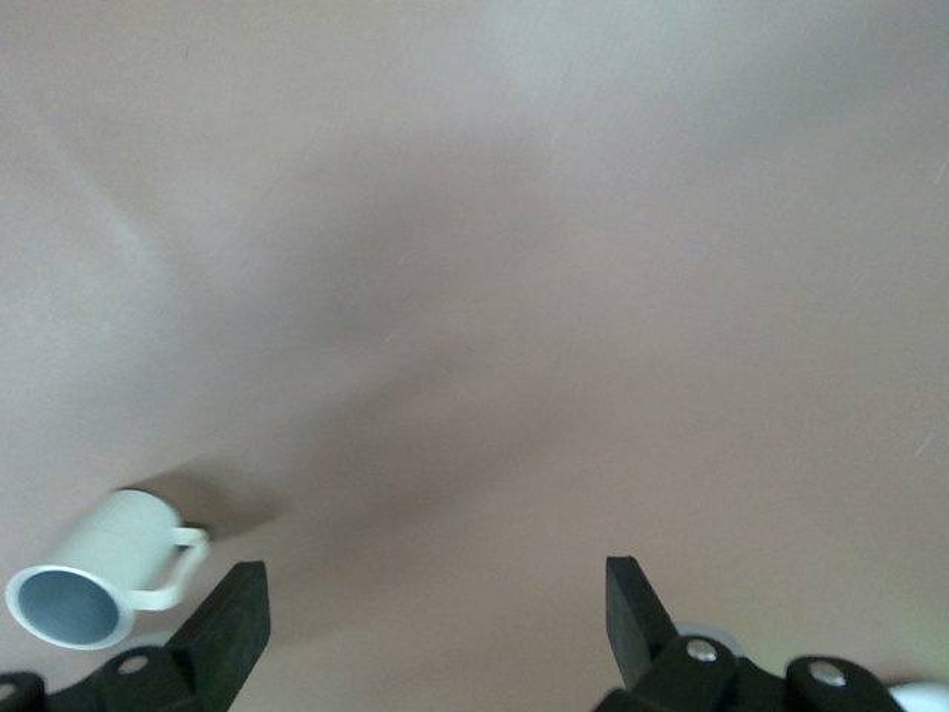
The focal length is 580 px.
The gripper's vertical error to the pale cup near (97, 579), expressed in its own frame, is 13 centimetres down.
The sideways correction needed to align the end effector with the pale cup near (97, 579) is 26 centimetres to the left.
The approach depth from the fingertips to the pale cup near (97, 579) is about 24 centimetres.
